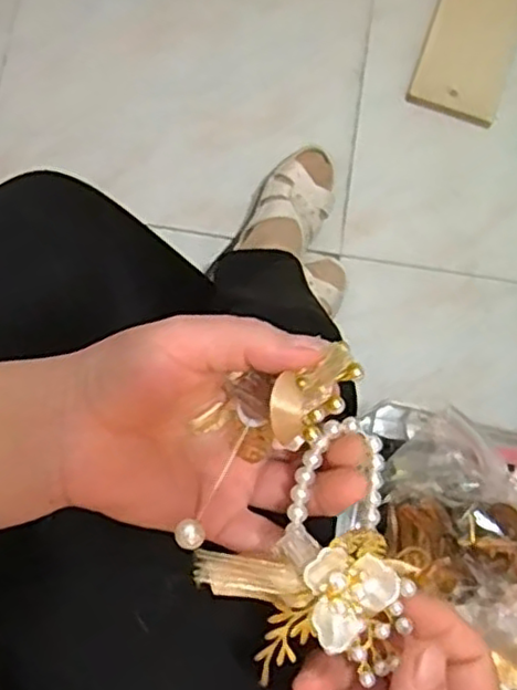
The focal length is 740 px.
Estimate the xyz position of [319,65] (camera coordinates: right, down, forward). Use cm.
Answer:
(8.8, -40.1, 107.5)

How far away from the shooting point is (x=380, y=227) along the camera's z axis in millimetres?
1006

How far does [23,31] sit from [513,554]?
0.96m

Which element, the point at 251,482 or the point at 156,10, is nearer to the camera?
the point at 251,482

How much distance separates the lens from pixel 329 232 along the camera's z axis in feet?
3.23

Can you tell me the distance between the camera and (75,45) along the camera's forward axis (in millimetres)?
1044

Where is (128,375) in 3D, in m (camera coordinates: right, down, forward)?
(-0.050, 0.012, 0.285)

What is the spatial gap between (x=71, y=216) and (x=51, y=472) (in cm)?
26.7

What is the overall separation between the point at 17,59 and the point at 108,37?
13.2cm

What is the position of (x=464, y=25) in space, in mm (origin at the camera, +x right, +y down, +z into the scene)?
(298, -461, 1089)

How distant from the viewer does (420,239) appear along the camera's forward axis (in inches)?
39.79

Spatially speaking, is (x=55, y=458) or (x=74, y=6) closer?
(x=55, y=458)

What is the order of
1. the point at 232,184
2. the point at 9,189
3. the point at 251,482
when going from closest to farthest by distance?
the point at 251,482 → the point at 9,189 → the point at 232,184

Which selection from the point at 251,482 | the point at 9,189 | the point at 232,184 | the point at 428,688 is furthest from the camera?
the point at 232,184

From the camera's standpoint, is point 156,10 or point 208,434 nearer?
point 208,434

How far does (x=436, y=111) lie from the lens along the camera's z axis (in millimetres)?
1064

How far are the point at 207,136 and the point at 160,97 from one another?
0.316ft

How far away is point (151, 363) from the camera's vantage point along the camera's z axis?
0.29m

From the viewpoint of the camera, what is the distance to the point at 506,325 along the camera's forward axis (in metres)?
0.98

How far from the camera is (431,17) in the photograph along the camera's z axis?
1.09 metres

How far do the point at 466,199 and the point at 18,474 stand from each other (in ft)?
2.90

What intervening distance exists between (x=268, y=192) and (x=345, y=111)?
232 mm

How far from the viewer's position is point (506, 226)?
1.03 meters
